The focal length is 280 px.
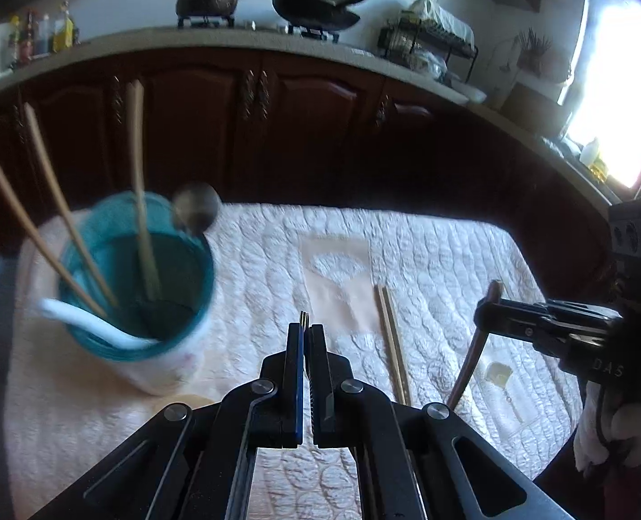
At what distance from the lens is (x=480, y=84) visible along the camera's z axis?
1.131 metres

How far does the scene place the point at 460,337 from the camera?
1.134ft

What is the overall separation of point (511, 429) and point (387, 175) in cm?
97.2

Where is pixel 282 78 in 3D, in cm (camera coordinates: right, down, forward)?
(-10.2, -52.9, 68.0)

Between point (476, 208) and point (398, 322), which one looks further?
point (476, 208)

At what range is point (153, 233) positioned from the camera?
0.194 meters

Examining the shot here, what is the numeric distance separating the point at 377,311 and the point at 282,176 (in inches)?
28.08

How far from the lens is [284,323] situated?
29.6 centimetres

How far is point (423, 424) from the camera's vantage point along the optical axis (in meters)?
0.064

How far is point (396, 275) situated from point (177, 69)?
753 mm

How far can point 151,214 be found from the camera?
18.6 cm

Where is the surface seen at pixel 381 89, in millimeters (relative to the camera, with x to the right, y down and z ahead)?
(209, -565, 781)

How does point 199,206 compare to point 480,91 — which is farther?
point 480,91

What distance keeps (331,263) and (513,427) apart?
349mm

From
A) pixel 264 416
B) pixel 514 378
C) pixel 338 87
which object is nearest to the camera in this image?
pixel 264 416

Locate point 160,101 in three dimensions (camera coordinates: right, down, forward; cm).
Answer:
(-44.4, -45.9, 60.0)

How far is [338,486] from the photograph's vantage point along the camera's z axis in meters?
0.184

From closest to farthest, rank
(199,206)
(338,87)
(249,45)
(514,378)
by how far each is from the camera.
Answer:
(199,206) < (514,378) < (249,45) < (338,87)

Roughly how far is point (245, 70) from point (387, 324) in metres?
0.739

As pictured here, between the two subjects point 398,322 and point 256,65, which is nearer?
point 398,322

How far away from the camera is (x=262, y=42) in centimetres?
56.5

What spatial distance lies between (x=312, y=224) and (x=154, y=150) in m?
0.674

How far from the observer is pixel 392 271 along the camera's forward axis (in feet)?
1.271
